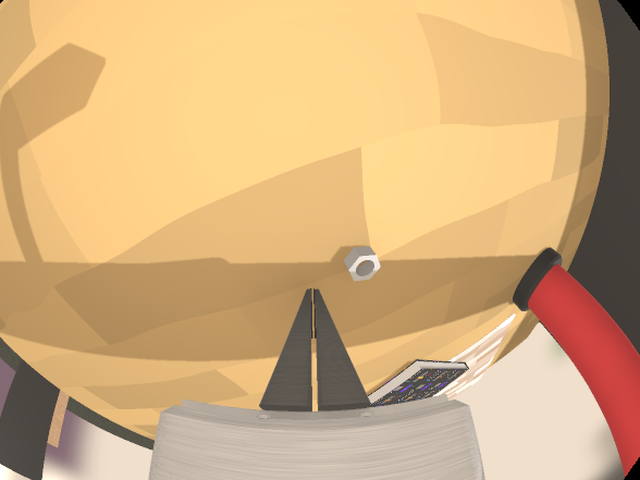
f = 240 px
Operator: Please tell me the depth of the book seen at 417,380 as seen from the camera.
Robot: 23.7 cm
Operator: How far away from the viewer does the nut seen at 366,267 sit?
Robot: 13.1 cm
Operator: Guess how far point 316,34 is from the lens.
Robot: 6.9 cm
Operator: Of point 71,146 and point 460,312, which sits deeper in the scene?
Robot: Point 460,312
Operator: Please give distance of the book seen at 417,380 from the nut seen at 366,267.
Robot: 20.3 cm
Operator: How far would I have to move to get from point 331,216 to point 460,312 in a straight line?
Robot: 18.0 cm
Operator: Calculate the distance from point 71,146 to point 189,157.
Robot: 6.1 cm
